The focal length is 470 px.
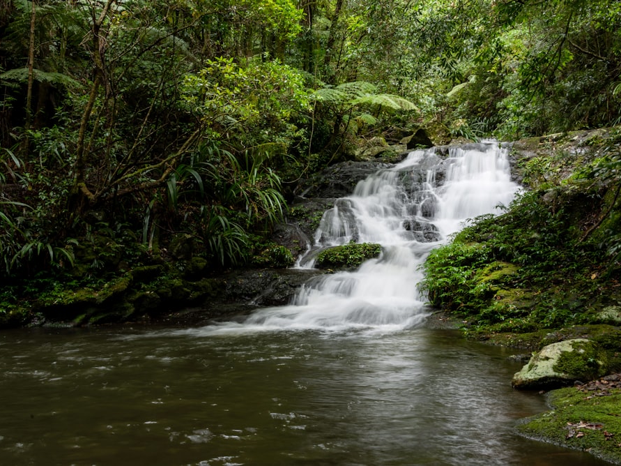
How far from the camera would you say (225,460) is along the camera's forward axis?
2.70m

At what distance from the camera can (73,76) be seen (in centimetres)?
1048

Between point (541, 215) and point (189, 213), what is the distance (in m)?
6.69

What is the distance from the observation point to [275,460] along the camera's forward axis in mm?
2700

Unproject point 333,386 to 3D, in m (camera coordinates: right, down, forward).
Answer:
(0.21, 1.40, 4.26)

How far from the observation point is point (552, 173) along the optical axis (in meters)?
11.3

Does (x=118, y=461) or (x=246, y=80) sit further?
(x=246, y=80)

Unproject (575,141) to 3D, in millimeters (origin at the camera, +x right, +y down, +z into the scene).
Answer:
(6837, -2348, 11954)

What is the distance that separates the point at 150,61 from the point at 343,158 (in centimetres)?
796

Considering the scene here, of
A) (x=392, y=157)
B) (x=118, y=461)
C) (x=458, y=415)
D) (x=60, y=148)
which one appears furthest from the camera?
(x=392, y=157)

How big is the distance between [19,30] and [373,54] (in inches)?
334

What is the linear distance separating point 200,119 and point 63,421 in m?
5.76

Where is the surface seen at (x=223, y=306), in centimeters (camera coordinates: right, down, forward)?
(-160, 136, 862)

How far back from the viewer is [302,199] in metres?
13.2

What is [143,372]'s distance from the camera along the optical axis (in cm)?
464

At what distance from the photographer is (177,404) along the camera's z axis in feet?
12.1

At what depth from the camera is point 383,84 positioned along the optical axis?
14474mm

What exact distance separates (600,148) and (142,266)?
31.6ft

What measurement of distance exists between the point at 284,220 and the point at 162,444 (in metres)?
9.03

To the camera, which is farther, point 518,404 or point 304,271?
point 304,271

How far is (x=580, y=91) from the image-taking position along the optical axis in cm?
928

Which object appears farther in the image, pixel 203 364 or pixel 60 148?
pixel 60 148

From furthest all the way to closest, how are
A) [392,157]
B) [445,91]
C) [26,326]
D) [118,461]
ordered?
1. [445,91]
2. [392,157]
3. [26,326]
4. [118,461]
